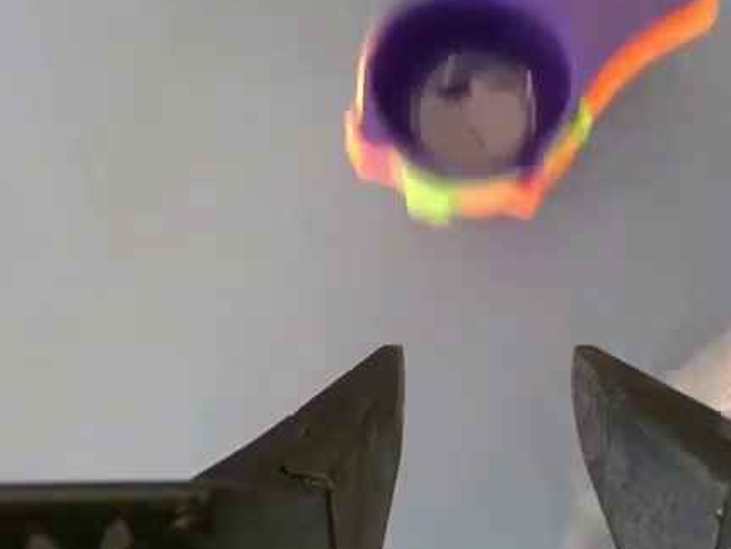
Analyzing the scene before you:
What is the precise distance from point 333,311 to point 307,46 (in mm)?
120

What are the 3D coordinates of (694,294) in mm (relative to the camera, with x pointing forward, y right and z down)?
(225, 144, 9)

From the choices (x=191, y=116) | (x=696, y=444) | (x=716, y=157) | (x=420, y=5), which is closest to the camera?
(x=696, y=444)

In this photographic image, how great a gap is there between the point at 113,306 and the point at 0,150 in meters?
0.090

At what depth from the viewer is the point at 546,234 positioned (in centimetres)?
23.6

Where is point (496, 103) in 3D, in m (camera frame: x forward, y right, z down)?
(0.233, 0.057, -0.074)

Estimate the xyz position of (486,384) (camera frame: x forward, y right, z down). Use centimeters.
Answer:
(24.2, 5.4, 4.9)

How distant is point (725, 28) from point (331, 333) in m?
0.221

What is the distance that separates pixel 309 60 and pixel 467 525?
222mm

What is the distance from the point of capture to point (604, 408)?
0.275ft

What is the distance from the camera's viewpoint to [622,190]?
0.755 feet

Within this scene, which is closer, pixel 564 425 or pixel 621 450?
pixel 621 450

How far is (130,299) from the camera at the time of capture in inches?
10.60

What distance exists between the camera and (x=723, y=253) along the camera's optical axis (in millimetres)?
223

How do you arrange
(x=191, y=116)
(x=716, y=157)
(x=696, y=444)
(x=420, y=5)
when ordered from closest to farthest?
(x=696, y=444)
(x=420, y=5)
(x=716, y=157)
(x=191, y=116)

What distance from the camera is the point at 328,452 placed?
0.215ft

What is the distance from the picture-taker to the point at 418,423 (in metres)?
0.247

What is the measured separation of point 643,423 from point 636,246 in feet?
0.594

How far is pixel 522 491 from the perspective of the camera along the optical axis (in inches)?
9.43

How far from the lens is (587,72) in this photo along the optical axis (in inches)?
7.32

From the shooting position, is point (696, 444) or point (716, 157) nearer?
point (696, 444)

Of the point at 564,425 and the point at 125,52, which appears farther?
the point at 125,52

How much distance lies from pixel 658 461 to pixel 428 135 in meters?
0.193
